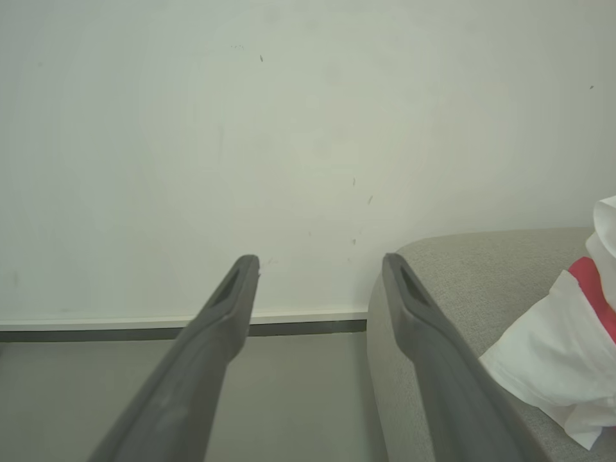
Find the real distance, not the image one, between the point at x=526, y=308 and the point at x=255, y=188. Answer in centimetres. -> 46.7 centimeters
the depth at the point at x=255, y=188? Answer in centimetres. -> 59.7 centimeters
The point at x=419, y=113 is less than 120 centimeters from camera, true? (Y/N) -> Y
Depth estimate for the point at x=113, y=401, please. Answer in centimetres. -> 63.5 centimeters
